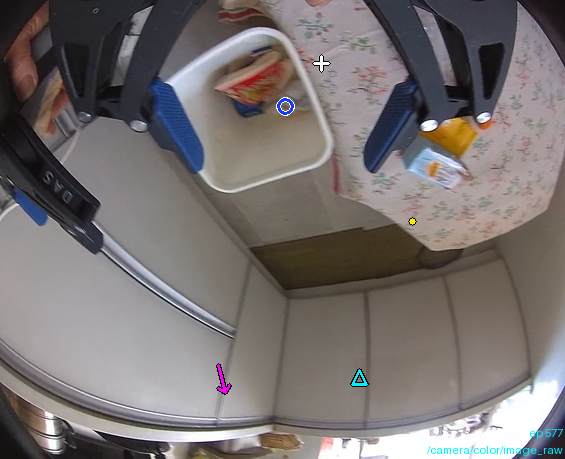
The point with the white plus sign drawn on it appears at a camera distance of 8.1 inches.
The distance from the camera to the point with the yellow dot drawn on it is 14.7 inches.
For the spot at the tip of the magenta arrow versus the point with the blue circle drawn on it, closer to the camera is the point with the blue circle drawn on it.
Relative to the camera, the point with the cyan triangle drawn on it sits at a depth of 27.3 inches.
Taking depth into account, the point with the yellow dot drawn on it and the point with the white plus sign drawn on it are 12.9 inches apart.
